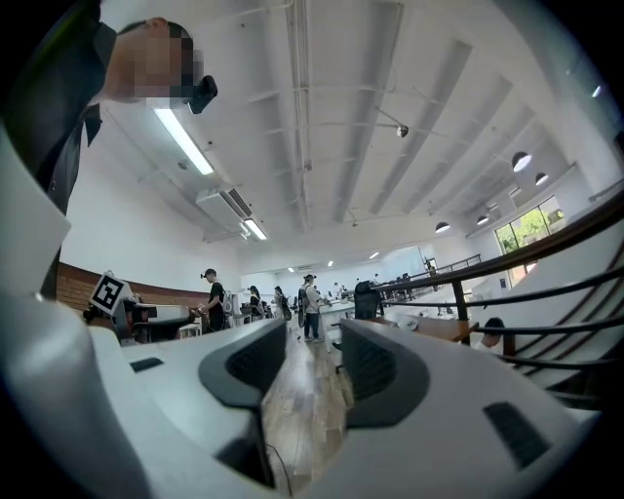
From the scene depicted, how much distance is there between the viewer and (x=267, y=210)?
3.75 meters

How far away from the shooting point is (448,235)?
4708 mm

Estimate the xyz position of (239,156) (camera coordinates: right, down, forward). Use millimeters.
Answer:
(-1262, -1547, 2152)

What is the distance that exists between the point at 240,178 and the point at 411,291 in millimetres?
6688

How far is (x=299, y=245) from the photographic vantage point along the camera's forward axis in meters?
5.07

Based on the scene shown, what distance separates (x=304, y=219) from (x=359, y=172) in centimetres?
206.9

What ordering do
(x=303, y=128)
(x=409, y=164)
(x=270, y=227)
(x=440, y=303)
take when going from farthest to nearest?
1. (x=270, y=227)
2. (x=409, y=164)
3. (x=303, y=128)
4. (x=440, y=303)

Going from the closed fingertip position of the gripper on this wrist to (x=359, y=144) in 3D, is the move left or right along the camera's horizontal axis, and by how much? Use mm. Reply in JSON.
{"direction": "right", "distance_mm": 947}

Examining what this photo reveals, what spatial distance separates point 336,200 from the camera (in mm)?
4150

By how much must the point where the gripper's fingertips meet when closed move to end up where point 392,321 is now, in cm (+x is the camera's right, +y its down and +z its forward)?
(68.4, 58.7, 96.2)

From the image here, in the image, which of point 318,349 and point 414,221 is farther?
point 414,221

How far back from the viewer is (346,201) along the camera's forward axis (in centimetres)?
410.7

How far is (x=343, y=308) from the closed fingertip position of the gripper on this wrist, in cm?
272.9

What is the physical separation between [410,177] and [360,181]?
1693mm

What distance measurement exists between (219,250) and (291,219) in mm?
2374

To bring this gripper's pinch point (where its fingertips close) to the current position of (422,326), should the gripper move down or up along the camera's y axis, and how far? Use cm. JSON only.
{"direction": "down", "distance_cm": 46.2}

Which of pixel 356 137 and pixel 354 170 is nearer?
pixel 356 137

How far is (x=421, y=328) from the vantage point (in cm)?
70.1

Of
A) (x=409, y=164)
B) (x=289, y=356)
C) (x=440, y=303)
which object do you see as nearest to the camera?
(x=440, y=303)

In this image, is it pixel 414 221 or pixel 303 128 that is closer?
pixel 303 128

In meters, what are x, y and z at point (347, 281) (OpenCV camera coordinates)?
(1.321, 1.334, 5.323)

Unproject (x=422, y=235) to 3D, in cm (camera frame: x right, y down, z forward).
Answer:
(429.9, -40.2, 491.7)

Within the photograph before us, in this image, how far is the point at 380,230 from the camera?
5.10 meters

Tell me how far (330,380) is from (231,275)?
4176 mm

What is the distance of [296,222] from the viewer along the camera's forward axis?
469.4cm

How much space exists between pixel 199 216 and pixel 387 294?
6725 mm

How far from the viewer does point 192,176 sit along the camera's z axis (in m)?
2.04
